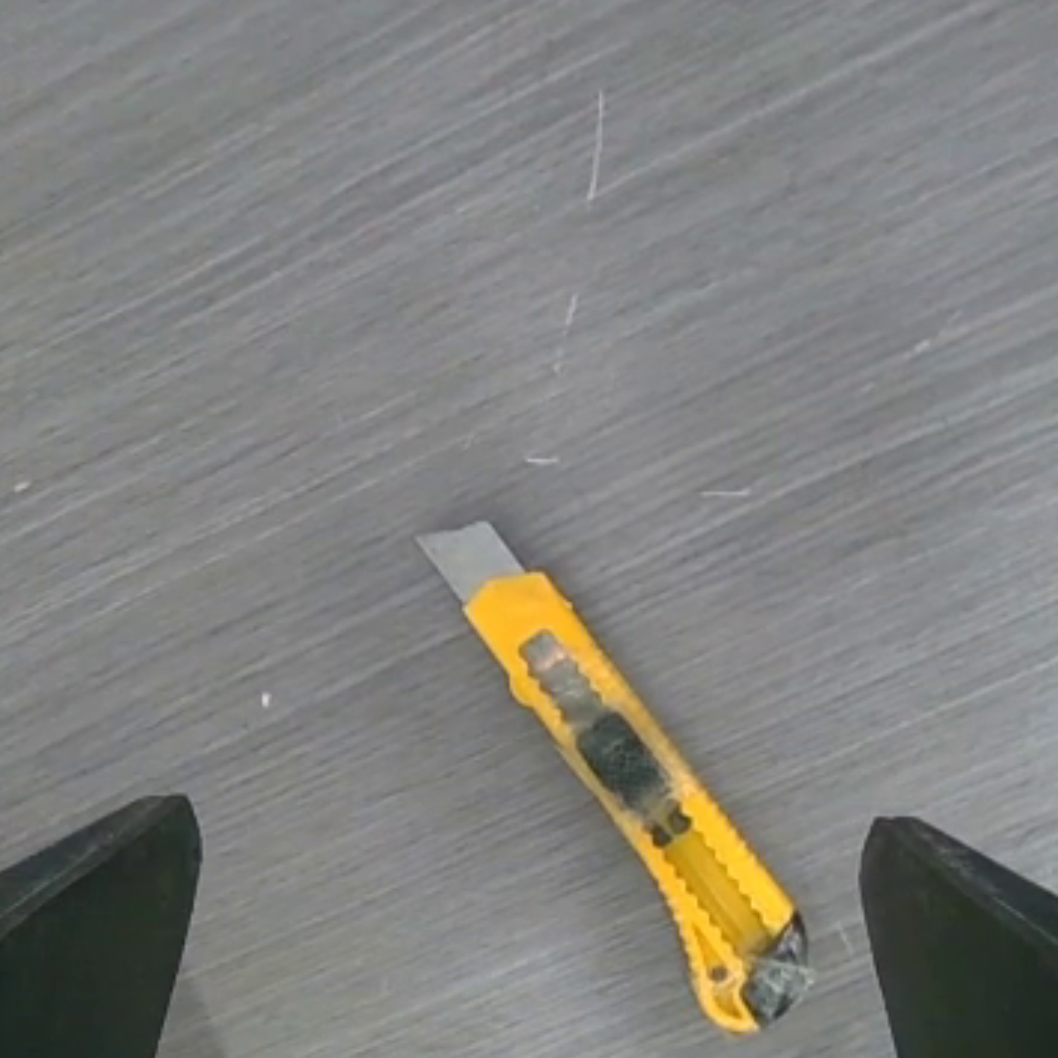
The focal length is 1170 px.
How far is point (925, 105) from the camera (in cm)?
28.6
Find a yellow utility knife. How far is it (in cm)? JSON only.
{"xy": [740, 928], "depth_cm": 28.2}
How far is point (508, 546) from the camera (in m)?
0.299
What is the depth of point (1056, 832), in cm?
28.2
